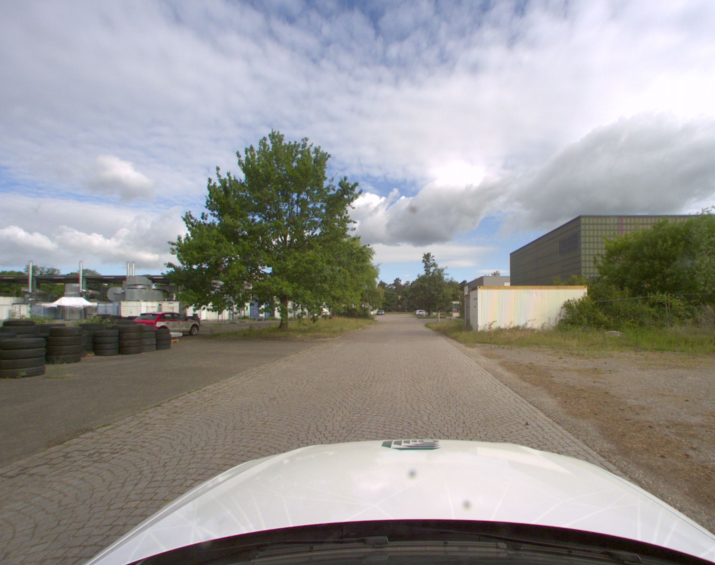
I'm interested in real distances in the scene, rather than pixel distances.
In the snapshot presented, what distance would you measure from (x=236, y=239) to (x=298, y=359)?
1078 centimetres

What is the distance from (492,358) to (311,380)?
5.74m

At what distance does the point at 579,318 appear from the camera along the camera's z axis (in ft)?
55.3

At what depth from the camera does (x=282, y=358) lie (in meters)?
12.0

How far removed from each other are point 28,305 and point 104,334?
6566cm

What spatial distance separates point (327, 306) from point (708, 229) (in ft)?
65.5

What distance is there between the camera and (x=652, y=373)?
7.04 meters

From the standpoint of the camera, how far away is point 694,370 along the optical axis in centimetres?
722

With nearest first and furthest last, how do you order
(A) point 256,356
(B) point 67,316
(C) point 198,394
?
(C) point 198,394 → (A) point 256,356 → (B) point 67,316

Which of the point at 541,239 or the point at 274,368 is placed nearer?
the point at 274,368

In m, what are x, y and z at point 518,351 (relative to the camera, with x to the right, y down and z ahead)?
(5.67, 2.39, 11.42)

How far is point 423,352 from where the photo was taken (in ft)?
40.2

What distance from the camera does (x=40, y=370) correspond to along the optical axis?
885 cm

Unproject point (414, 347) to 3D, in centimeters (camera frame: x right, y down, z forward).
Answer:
(240, 264, 1385)

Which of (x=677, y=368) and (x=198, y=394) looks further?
(x=677, y=368)

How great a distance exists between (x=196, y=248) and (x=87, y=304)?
53.6 m

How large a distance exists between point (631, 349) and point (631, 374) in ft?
19.9

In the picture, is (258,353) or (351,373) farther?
(258,353)

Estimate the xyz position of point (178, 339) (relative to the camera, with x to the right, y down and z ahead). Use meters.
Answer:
(-9.49, 3.15, 20.39)

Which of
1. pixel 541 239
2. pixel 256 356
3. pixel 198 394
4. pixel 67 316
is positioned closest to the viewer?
pixel 198 394

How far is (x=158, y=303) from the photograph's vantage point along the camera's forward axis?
61018mm

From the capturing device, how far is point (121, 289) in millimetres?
61737

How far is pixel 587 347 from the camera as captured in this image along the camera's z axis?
11.9m
